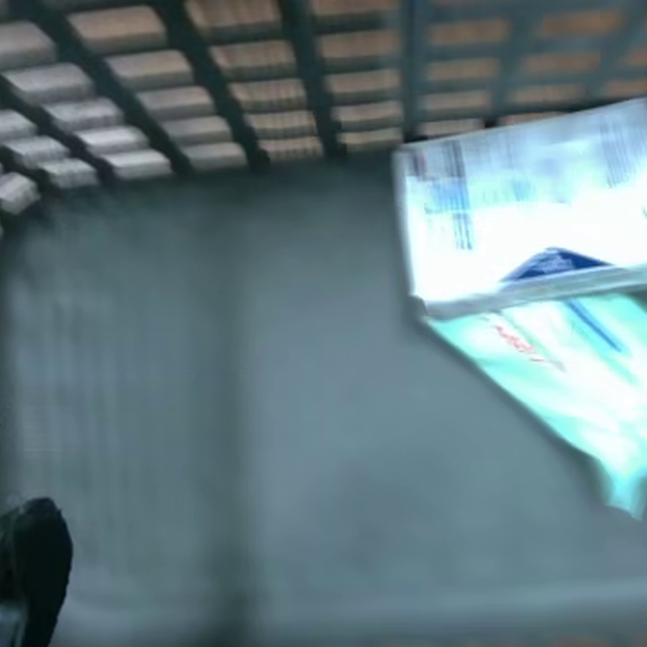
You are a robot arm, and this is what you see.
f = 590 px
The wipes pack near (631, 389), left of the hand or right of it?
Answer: right
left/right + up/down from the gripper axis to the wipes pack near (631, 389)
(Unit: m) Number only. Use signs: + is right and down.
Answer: 0.116, 0.067
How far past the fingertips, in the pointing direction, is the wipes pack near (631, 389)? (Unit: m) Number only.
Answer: 0.149
